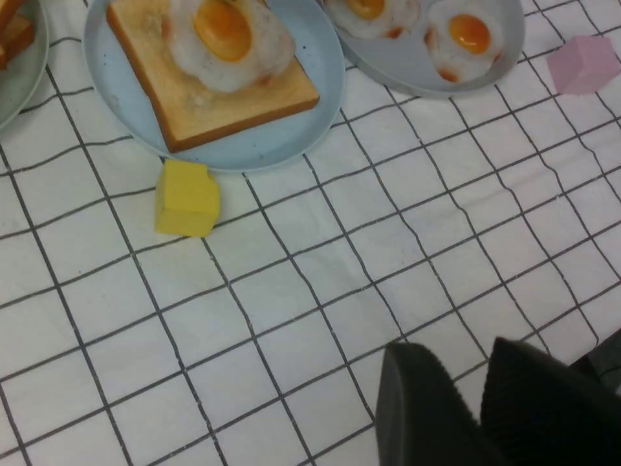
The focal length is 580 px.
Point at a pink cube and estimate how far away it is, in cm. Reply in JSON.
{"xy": [584, 65], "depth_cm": 48.9}
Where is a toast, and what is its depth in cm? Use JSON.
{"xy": [202, 115], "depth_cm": 39.0}
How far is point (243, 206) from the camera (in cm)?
40.6
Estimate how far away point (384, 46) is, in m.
0.480
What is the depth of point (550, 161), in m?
0.489
